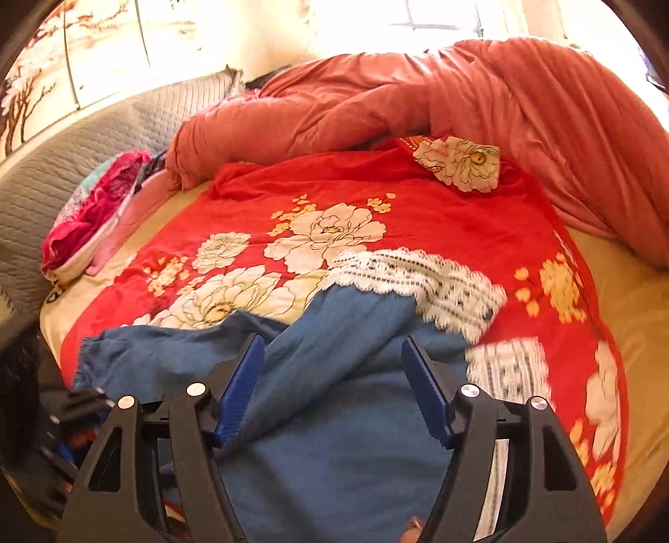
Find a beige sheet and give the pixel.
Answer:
[635,317]

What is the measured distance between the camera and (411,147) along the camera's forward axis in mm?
424

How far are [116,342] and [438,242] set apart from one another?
0.43 meters

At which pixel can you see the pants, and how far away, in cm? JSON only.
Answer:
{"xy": [334, 417], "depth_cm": 16.7}

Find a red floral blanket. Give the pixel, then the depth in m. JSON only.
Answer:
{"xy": [418, 208], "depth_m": 0.369}

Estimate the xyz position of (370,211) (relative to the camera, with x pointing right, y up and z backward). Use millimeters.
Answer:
(59, 98, -387)

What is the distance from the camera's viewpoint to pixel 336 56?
541 mm

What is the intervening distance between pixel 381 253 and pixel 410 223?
0.12 metres

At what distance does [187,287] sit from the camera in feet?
1.15

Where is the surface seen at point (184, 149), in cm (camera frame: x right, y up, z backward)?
(-50.6, 43.1, -70.0)

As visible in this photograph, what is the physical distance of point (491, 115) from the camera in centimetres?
34.1

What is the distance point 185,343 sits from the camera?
23.7 centimetres

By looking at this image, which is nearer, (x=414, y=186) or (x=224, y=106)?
(x=414, y=186)

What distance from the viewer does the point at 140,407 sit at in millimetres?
60

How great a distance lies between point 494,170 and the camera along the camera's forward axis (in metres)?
0.32

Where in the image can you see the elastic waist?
[90, 355]

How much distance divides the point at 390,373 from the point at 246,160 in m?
0.65

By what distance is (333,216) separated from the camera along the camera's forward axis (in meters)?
0.40

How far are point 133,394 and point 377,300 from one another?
27.5cm

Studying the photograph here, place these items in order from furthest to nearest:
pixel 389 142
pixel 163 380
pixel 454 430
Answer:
1. pixel 389 142
2. pixel 163 380
3. pixel 454 430

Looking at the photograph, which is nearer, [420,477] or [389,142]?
[420,477]

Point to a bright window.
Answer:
(439, 16)

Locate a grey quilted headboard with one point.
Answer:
(54, 179)
